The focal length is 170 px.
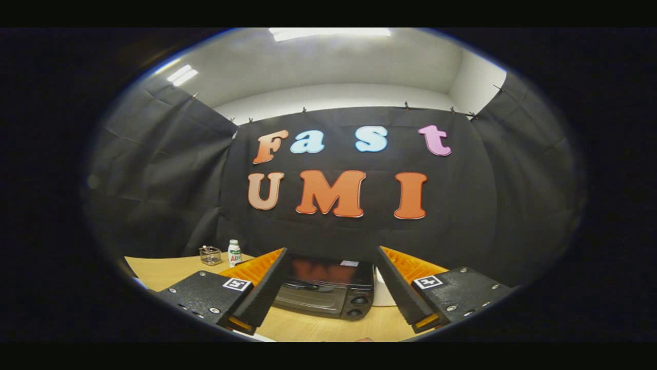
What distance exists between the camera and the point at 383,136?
2.988 feet

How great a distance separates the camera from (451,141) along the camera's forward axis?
2.646ft

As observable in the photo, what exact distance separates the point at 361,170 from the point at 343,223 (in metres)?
0.338

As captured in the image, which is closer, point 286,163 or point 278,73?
point 286,163

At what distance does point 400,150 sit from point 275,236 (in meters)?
0.922

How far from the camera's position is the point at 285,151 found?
40.75 inches

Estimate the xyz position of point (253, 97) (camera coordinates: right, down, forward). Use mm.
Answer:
(-1330, -1804, 2155)

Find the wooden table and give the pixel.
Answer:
(169,270)

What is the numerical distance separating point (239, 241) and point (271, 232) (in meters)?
0.295

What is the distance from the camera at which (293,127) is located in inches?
42.16

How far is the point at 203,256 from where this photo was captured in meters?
0.524

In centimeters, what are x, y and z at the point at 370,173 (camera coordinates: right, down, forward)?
(20.1, -11.0, 87.9)

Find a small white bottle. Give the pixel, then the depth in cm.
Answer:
(234, 253), 54.3 cm

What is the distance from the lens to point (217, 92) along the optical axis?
6.139 ft

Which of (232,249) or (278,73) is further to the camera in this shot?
(278,73)

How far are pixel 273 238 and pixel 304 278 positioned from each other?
2.215 feet

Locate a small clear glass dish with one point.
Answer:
(210, 255)

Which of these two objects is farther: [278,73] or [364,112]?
[278,73]

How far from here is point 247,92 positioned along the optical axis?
207.1 cm

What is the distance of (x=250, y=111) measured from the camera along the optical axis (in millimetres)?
2072

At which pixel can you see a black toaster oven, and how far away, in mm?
[326,290], 285 mm
